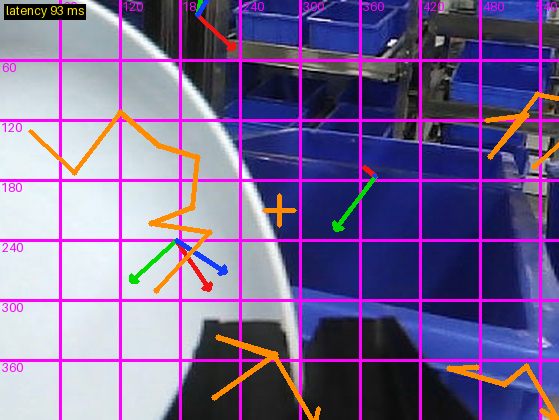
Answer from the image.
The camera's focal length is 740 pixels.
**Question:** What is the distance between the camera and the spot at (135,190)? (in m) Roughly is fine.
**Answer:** 0.17 m.

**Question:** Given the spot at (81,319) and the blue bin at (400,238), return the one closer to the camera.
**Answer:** The spot at (81,319).

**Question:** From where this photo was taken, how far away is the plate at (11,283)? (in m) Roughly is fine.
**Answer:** 0.18 m.

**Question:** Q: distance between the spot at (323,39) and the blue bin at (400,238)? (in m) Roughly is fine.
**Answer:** 1.94 m.

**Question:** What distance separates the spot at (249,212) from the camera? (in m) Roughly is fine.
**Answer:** 0.15 m.

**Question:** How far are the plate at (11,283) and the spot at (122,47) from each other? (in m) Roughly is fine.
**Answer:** 0.06 m.

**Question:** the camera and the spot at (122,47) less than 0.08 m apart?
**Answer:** No.

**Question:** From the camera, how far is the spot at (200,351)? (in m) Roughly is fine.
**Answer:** 0.11 m.

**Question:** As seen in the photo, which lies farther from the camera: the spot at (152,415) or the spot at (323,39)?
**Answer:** The spot at (323,39).

